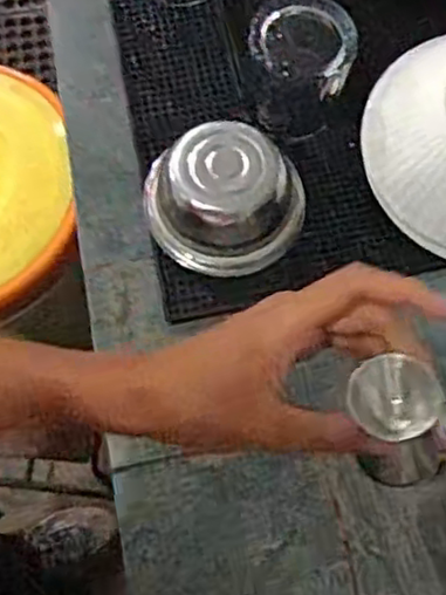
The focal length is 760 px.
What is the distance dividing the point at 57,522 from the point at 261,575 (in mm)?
148

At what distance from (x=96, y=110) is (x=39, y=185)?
165 mm

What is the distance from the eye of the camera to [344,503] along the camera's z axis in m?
0.553

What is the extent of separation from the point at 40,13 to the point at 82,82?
4.359ft

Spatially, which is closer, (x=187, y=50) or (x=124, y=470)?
(x=124, y=470)

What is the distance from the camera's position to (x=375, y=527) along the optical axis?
54.6 centimetres

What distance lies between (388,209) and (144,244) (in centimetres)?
19.6

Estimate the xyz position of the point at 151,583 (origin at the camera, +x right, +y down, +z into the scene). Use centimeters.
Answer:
(-4.8, 19.1, 54.9)

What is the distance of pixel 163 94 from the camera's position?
2.107 feet

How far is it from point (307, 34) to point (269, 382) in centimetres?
34.0

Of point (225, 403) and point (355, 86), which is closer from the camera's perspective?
point (225, 403)

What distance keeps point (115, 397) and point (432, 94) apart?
1.138 ft

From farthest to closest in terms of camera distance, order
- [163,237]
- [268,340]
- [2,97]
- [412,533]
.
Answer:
[2,97], [163,237], [412,533], [268,340]

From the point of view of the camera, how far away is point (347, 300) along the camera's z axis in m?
0.338

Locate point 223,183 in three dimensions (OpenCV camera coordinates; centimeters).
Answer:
(0.0, -8.5, 55.9)

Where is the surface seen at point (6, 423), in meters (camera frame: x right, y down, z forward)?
(-0.114, 0.065, 0.415)

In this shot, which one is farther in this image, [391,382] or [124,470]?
[124,470]

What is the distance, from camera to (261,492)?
1.843 ft

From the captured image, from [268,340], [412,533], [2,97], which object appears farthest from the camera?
[2,97]

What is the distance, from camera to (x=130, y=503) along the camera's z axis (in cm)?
56.3

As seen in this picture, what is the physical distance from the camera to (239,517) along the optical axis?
1.836 ft

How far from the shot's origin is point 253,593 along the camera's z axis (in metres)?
0.547

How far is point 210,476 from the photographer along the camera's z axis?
1.856ft
